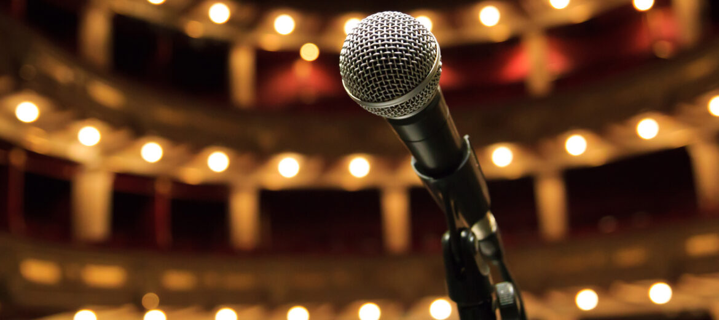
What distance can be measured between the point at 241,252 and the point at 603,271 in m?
6.51

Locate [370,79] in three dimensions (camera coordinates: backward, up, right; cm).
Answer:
(-142, 17, 2)

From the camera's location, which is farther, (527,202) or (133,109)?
(527,202)

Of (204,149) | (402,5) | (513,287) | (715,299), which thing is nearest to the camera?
(513,287)

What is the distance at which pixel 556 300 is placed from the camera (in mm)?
12156

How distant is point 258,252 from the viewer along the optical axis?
1275 cm

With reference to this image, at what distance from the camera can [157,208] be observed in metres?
14.3

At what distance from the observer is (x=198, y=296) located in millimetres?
12125

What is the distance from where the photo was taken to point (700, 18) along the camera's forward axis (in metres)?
12.7

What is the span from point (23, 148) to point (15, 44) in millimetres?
2762

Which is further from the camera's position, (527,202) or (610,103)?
(527,202)

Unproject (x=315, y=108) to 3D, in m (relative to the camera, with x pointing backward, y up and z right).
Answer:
(-15.29, 1.17, -0.99)

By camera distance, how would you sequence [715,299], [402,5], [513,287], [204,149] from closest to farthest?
[513,287]
[715,299]
[204,149]
[402,5]

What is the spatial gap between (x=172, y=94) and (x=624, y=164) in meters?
9.44

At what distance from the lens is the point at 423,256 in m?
12.9

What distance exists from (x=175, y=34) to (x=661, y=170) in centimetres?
1073

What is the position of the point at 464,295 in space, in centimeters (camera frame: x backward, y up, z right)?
(-161, -32, 25)

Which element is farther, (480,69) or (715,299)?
(480,69)

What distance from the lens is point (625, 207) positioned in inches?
559

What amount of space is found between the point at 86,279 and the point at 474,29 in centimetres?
988

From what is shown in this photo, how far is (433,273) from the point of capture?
41.8 ft

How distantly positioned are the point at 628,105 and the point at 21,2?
11.6 meters

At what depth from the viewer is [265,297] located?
12.6m
